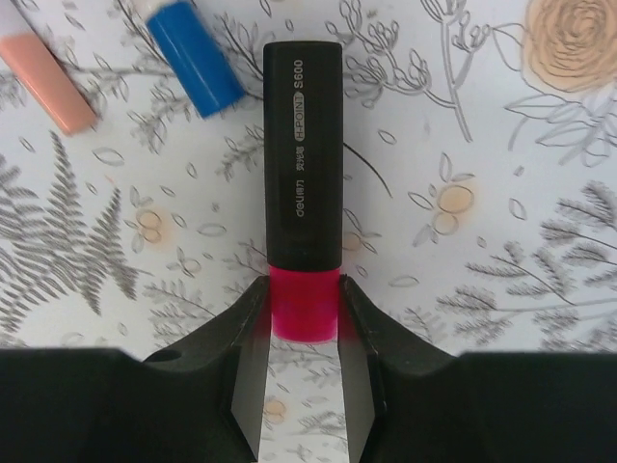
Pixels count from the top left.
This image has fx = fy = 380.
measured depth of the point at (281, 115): 4.5 inches
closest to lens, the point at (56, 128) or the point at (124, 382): the point at (124, 382)
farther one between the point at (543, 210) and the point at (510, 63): the point at (543, 210)
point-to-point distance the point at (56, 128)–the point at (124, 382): 5.2 inches
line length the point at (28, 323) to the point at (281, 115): 5.9 inches
